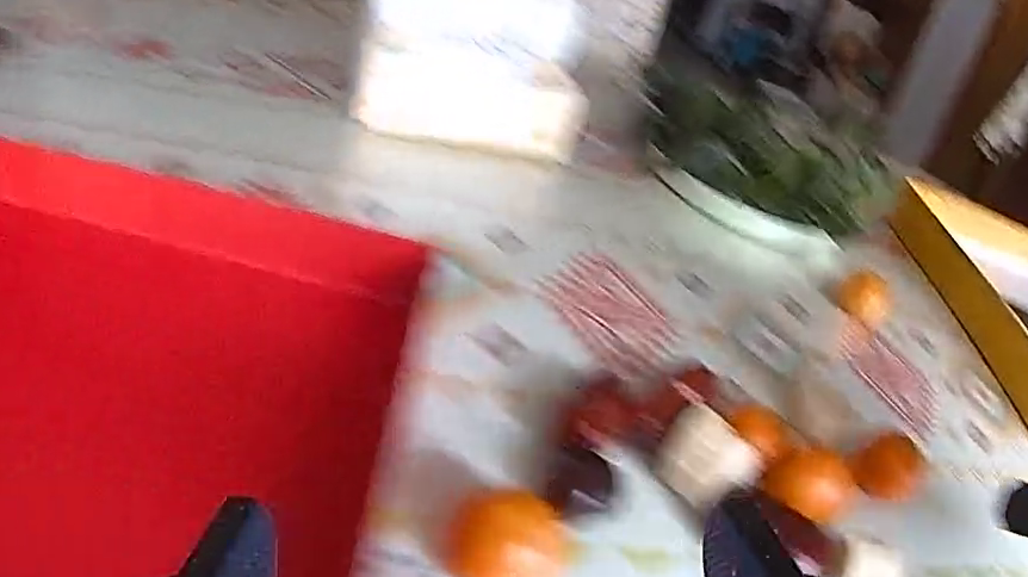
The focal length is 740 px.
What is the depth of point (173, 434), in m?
0.237
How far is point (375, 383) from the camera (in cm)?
28.4
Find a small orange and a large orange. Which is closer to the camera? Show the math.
Small orange: at (509, 539), depth: about 21.1 cm
Large orange: at (887, 464), depth: about 29.5 cm
Compare the depths: 21.1 < 29.5
Answer: small orange
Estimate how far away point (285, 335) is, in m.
0.290
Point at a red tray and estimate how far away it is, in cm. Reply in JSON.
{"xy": [66, 355], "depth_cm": 24.8}
